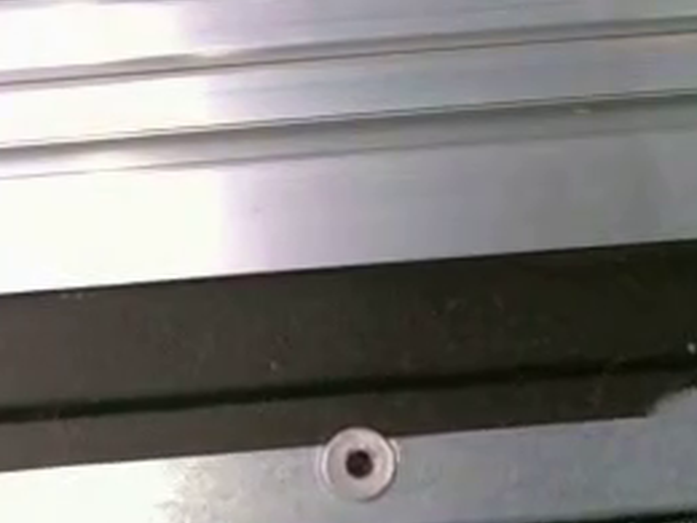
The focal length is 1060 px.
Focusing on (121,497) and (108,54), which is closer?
(121,497)

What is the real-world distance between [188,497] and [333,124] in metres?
0.188

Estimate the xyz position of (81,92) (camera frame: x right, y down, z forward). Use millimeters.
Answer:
(-61, -39, 264)

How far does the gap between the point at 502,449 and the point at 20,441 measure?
32 mm

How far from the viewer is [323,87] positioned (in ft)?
0.840

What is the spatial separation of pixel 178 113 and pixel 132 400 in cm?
19.4

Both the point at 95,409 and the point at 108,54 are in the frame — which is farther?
the point at 108,54

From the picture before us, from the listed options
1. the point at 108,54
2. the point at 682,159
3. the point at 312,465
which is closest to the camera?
the point at 312,465

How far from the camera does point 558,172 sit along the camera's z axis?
9.70 inches

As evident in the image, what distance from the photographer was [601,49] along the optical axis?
0.812 feet

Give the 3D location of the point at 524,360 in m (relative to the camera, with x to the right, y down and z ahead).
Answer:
(0.012, 0.007, 0.070)

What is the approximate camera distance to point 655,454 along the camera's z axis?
6.9 cm

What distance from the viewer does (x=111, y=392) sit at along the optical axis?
0.074 metres

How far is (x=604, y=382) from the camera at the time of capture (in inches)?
2.75

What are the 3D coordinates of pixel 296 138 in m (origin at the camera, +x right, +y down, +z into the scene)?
(-0.011, -0.028, 0.256)

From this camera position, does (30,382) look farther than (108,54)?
No

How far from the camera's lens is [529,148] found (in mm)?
248

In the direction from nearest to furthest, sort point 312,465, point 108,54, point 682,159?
point 312,465, point 682,159, point 108,54

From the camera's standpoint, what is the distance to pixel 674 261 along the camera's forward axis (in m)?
0.070

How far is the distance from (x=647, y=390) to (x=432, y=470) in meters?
0.015

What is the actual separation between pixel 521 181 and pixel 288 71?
0.060 metres

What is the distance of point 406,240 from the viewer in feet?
0.820

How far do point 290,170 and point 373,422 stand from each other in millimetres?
187
